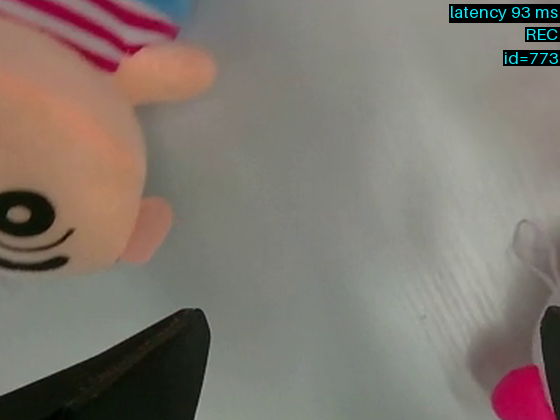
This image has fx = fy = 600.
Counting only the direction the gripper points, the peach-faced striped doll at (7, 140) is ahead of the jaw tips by 7.8 cm.
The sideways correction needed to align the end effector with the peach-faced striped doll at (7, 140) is 12.7 cm to the left.
